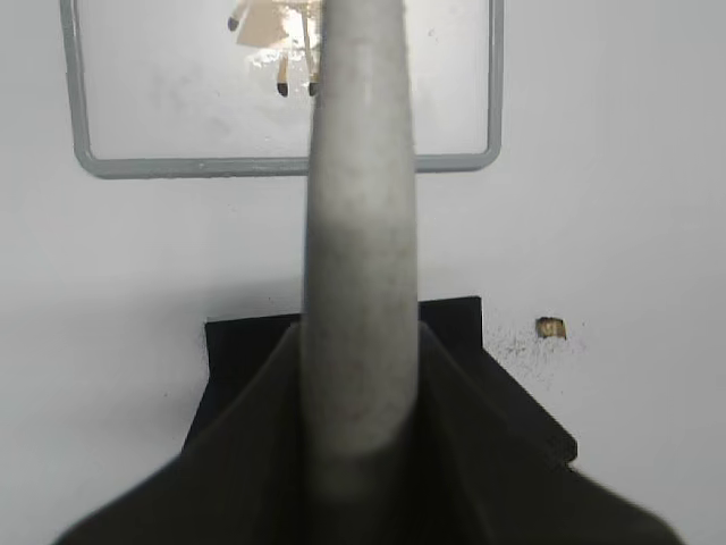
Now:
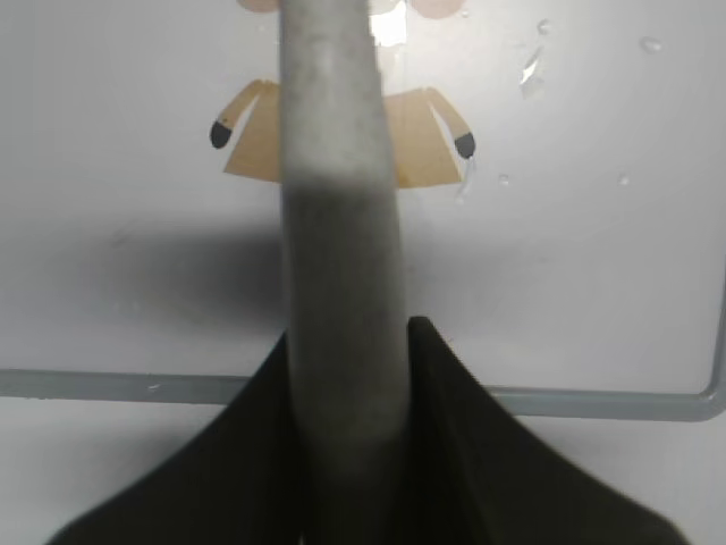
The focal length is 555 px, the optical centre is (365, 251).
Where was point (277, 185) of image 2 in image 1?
[265, 52]
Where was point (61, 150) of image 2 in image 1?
[150, 35]
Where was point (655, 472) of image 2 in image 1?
[467, 204]
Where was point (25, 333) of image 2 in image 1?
[130, 138]
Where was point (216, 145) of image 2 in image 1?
[230, 29]
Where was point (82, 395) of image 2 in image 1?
[162, 173]
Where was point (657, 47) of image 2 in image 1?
out of view
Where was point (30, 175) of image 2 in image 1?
[132, 49]
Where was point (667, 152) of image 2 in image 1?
[454, 31]
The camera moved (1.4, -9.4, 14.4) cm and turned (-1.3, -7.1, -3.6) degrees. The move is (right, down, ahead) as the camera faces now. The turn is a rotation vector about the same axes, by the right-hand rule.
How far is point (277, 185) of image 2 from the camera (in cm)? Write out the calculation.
Same point in image 1: (265, 52)
Lens distortion: small
Without the rotation = (265, 52) rotated by (1.3, 7.1, 3.6) degrees = (347, 37)
Parallax in y = 37 - 185 = -148 px
Pixels from centre = 37 - 251 = -214 px
Depth = (focal length · move down - pixels from centre · move ahead) / parallax = (555 · (-9.4) - (-214) · 14.4) / (-148) = (-5217 - (-3081.6)) / (-148) = -2135.4 / (-148) = 14.4 cm
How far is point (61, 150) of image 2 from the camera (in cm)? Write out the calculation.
Same point in image 1: (150, 35)
Lens distortion: small
Without the rotation = (150, 35) rotated by (1.3, 7.1, 3.6) degrees = (238, 18)
Parallax in x = 238 - 61 = 177 px
Pixels from centre = 238 - 365 = -127 px
Depth = (focal length · move right - pixels from centre · move ahead) / parallax = (555 · 1.4 - (-127) · 14.4) / 177 = (777 - (-1828.8)) / 177 = 2605.8 / 177 = 14.7 cm
